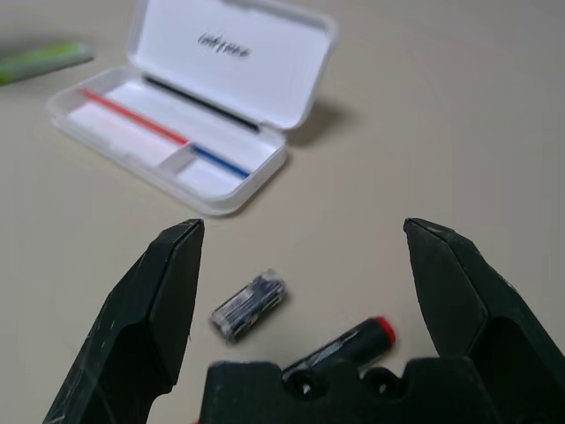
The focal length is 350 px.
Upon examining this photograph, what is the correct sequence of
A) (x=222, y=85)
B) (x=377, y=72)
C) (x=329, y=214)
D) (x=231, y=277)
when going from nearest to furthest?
(x=231, y=277) → (x=329, y=214) → (x=222, y=85) → (x=377, y=72)

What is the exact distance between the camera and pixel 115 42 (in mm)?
392

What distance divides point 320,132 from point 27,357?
0.807 feet

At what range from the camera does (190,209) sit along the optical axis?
0.234m

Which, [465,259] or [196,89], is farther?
[196,89]

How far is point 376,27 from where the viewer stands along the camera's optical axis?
1.430 feet

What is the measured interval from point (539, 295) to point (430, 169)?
0.111 m

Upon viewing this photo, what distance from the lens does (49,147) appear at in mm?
270

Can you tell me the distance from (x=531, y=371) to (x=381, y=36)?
435 mm

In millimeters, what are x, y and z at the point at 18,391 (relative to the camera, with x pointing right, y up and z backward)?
(-121, -84, -163)

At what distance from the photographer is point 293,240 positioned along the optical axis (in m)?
0.222

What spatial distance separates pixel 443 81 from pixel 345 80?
0.101 metres

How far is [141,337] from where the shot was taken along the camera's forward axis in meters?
0.075

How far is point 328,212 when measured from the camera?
0.237 m

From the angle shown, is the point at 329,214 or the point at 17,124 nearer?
the point at 329,214

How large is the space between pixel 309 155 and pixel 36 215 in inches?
7.66

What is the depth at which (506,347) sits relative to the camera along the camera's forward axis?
0.073 m

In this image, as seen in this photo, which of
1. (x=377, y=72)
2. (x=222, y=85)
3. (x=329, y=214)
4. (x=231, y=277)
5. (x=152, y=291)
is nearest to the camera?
(x=152, y=291)

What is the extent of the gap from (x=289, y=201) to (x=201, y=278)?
0.080 m

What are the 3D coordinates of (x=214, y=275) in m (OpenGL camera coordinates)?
(-0.037, -0.037, -0.205)

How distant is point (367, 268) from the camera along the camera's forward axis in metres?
0.210

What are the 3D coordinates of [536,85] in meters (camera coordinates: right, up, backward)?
(0.266, 0.130, -0.353)

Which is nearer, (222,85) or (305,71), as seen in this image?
(305,71)
